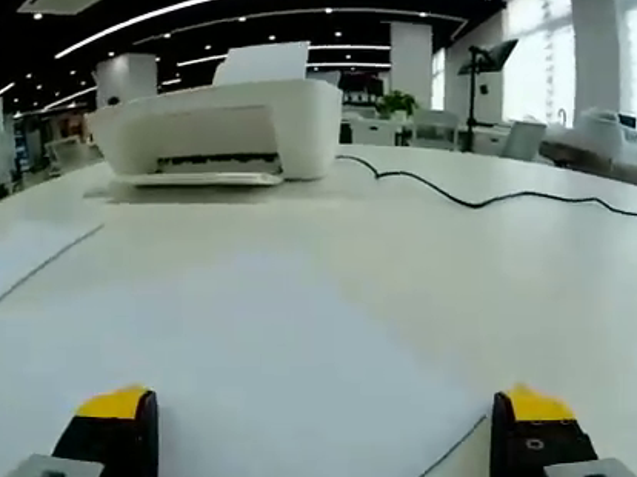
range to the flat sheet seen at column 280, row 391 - 12 cm
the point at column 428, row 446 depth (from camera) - 9 cm
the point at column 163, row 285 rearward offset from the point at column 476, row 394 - 9 cm
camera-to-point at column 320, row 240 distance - 27 cm
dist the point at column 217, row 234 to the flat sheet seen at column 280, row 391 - 19 cm
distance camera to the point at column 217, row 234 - 28 cm
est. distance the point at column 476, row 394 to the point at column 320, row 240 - 18 cm
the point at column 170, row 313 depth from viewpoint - 17 cm
